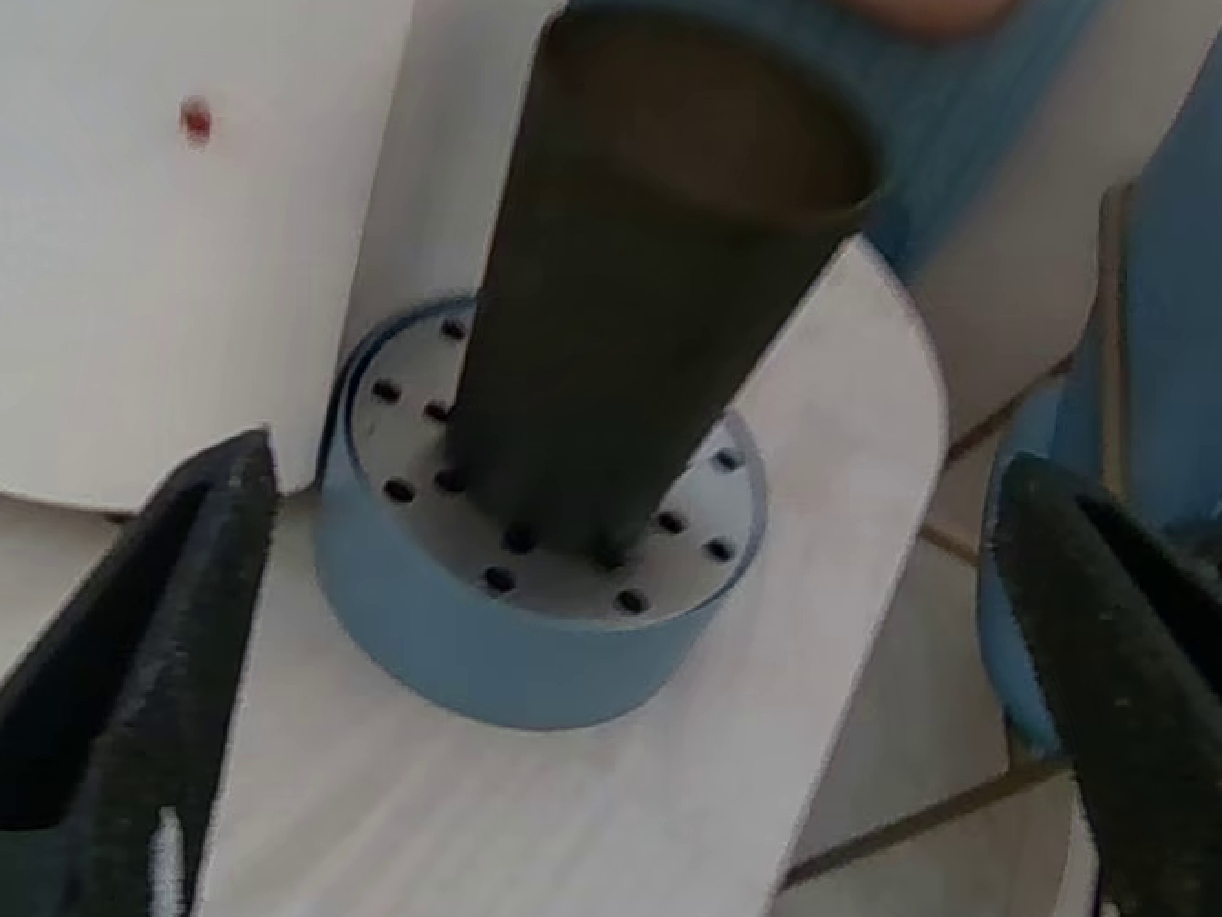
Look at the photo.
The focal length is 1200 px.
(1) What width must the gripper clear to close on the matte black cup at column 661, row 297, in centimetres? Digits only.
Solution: 6.5
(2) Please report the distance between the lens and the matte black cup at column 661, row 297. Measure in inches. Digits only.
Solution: 9.4
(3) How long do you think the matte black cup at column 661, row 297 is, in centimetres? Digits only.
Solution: 13.0
